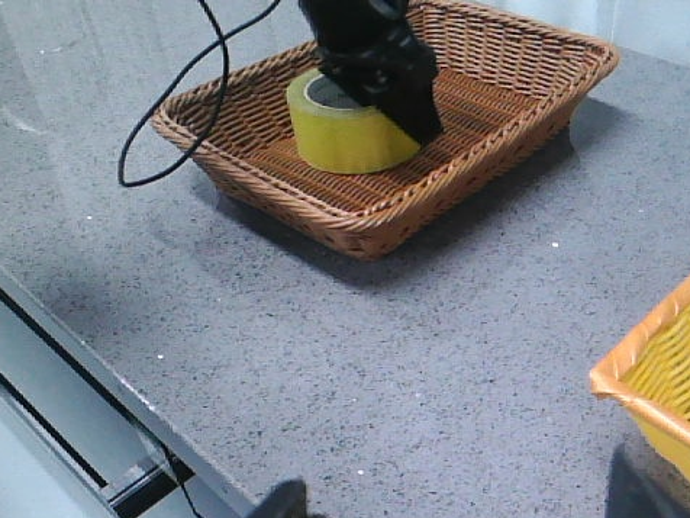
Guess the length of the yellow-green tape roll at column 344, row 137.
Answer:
9.4 centimetres.
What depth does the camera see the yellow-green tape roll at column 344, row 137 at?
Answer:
56.1 centimetres.
